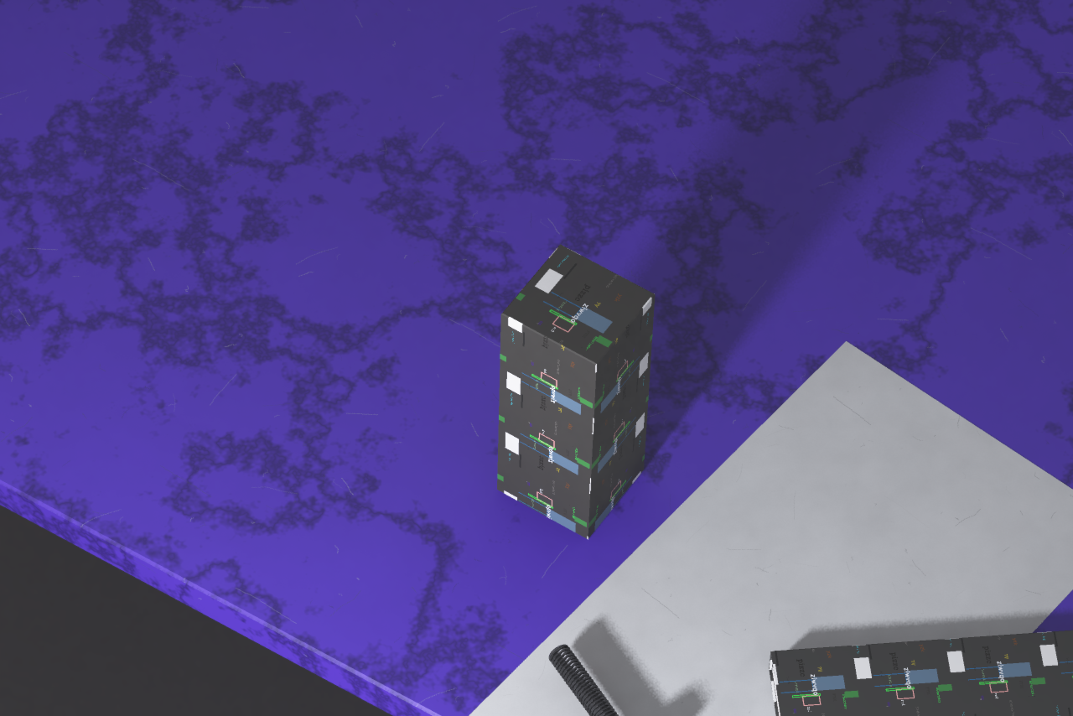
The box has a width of ten centimetres.
